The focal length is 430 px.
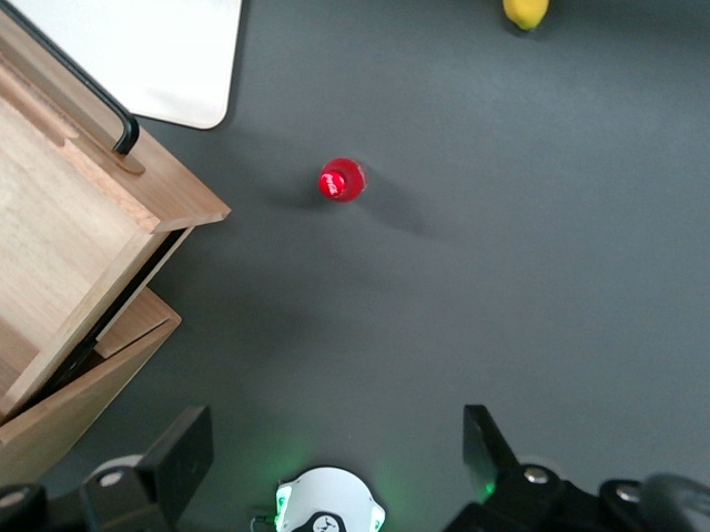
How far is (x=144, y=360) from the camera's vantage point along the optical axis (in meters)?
0.678

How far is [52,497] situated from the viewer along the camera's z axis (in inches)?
31.29

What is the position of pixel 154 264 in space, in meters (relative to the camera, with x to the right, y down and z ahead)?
(-0.201, -0.002, 0.416)

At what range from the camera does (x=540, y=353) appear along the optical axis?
0.662 metres

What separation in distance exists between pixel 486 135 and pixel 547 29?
0.496 ft

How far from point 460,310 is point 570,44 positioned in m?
0.392

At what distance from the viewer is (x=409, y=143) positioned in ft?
1.963

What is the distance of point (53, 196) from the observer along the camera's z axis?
0.432m

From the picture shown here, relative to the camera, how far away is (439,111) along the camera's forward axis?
23.05 inches

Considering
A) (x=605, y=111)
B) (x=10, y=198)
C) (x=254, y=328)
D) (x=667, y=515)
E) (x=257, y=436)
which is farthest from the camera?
(x=257, y=436)

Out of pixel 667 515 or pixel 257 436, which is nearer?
pixel 667 515

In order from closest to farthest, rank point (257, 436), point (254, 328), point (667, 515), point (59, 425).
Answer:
point (667, 515), point (59, 425), point (254, 328), point (257, 436)

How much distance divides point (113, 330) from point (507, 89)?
0.611m

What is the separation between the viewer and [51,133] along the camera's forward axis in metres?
0.321

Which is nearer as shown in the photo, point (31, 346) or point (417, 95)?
point (31, 346)

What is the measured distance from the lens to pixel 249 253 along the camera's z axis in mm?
652

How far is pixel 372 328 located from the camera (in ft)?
2.198

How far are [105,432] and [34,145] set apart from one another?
54.6 cm

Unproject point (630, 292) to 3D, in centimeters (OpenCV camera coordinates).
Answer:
(40.1, 3.8, 62.9)

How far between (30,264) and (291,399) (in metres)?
0.417

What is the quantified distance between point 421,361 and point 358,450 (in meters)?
0.197

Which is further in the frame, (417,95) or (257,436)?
(257,436)

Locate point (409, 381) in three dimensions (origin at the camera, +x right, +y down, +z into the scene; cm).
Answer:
(8.0, 18.6, 68.9)
